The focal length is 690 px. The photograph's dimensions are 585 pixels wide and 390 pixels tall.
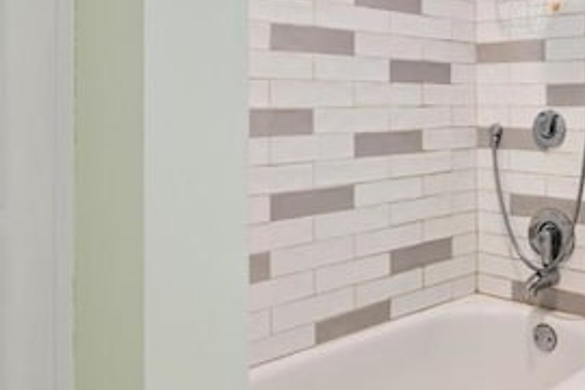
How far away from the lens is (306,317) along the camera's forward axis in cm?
214

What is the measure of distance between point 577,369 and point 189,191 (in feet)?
5.72

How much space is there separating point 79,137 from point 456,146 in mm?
1657

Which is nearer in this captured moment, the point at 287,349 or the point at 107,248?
the point at 107,248

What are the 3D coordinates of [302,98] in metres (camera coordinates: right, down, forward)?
(0.03, -0.28, 2.04)

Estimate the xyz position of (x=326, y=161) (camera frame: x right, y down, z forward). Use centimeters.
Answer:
(11, -10, 212)

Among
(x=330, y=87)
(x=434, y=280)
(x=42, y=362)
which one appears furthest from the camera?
(x=434, y=280)

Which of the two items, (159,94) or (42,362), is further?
(42,362)

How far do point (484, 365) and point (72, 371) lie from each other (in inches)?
64.2

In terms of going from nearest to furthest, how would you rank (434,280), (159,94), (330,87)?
1. (159,94)
2. (330,87)
3. (434,280)

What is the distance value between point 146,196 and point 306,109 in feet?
4.03

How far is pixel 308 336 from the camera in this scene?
2.15 meters

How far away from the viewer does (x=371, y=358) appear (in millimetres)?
2235

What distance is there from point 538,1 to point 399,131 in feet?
2.23

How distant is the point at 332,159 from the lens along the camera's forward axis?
2.13 metres

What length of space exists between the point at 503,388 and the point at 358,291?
625mm

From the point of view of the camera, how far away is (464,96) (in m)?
2.47

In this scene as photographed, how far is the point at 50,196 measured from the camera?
1.09 metres

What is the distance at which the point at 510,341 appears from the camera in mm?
2366

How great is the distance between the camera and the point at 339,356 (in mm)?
2154

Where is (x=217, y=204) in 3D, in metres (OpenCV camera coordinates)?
(-0.09, 0.01, 0.93)

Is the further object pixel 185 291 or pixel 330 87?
pixel 330 87

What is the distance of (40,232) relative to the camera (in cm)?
109
